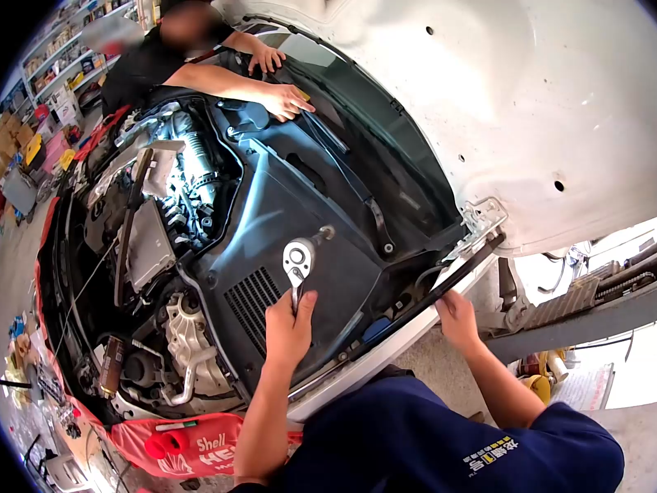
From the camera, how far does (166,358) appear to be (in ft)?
1.905

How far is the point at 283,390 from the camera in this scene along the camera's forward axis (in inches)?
12.63

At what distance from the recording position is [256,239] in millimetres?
558

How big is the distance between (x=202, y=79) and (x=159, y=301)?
673mm

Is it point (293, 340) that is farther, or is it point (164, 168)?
point (164, 168)

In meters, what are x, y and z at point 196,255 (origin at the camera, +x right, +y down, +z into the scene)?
(-0.318, 0.018, 0.548)

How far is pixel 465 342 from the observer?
36.6 centimetres

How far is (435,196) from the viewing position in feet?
2.257

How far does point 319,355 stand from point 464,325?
12.28 inches

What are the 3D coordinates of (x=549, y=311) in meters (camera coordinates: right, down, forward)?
(1.336, 0.381, 1.050)

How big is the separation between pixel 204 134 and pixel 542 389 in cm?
269.0

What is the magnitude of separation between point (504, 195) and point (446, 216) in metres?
0.411

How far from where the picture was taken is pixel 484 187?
318 mm

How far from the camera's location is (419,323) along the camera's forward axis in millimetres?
658

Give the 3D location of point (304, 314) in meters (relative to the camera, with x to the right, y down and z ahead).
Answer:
(-0.033, 0.093, 0.338)

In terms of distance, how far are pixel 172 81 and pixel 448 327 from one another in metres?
1.068

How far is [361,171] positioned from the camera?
1170 mm

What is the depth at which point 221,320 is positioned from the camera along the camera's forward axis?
1.710 feet

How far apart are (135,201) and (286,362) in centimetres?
58.0

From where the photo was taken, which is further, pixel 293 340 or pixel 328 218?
pixel 328 218
